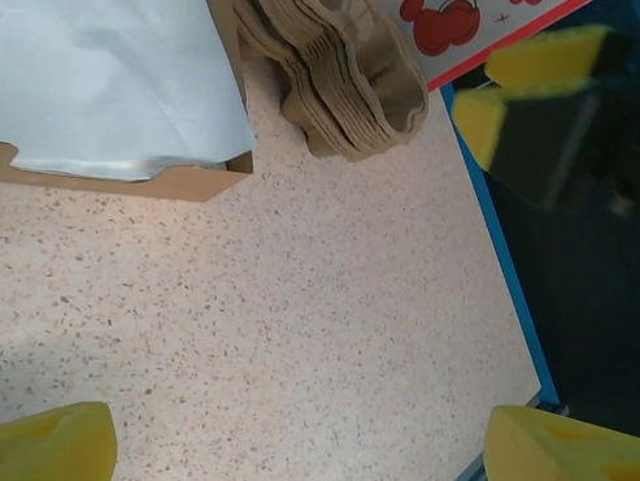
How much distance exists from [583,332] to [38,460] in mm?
767

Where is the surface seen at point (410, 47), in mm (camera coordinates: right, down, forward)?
(84, -180, 478)

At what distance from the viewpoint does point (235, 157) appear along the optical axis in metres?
0.344

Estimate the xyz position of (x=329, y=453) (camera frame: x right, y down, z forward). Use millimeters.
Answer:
(7, 165, 390)

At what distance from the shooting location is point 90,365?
28.0 centimetres

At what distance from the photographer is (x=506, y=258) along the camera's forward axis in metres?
0.747

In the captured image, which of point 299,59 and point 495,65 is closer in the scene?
point 495,65

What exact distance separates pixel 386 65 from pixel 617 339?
49.7cm

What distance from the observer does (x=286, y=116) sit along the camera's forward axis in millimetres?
463

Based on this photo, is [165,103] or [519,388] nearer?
[165,103]

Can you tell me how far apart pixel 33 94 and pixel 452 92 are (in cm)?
62.6

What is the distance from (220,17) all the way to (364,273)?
0.256 m

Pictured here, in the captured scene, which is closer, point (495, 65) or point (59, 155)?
point (59, 155)

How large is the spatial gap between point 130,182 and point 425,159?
42.0 centimetres

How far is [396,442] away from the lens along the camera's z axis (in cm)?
45.1

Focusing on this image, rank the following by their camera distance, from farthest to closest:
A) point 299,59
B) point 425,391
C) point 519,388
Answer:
point 519,388, point 425,391, point 299,59

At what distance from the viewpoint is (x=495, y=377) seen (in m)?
0.612

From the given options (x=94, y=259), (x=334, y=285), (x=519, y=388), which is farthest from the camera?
(x=519, y=388)

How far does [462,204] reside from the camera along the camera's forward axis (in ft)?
2.229

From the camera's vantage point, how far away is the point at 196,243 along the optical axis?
357 mm

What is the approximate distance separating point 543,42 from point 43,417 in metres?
0.312

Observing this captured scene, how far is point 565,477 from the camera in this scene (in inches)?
2.68

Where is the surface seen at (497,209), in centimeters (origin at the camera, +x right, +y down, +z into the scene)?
(26.5, -4.5, 77.0)
